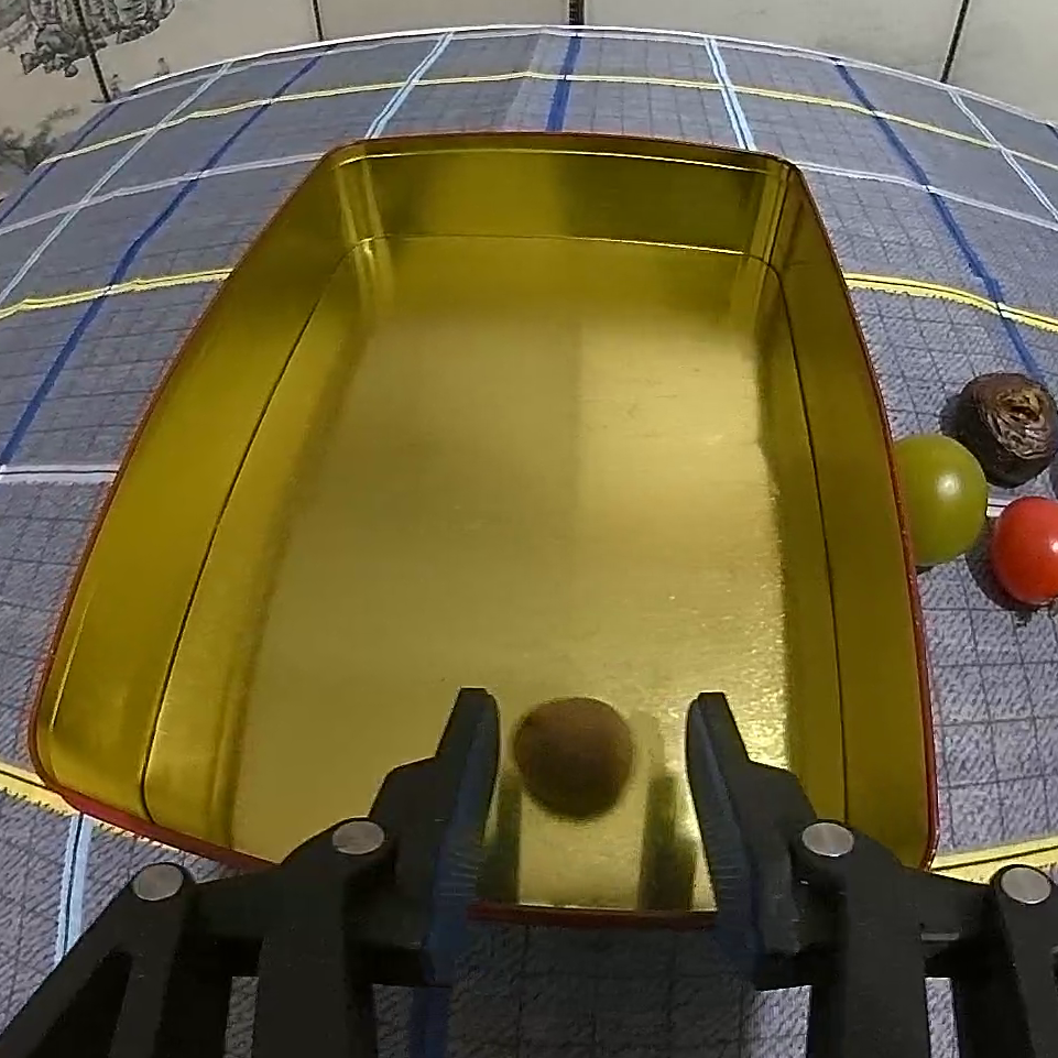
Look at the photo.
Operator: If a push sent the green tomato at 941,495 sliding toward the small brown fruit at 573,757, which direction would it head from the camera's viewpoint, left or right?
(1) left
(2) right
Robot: 1
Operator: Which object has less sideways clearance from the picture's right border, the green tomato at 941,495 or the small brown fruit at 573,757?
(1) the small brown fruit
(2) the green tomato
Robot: 2
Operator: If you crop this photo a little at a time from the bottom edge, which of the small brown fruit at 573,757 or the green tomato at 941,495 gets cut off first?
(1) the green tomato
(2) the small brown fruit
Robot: 2
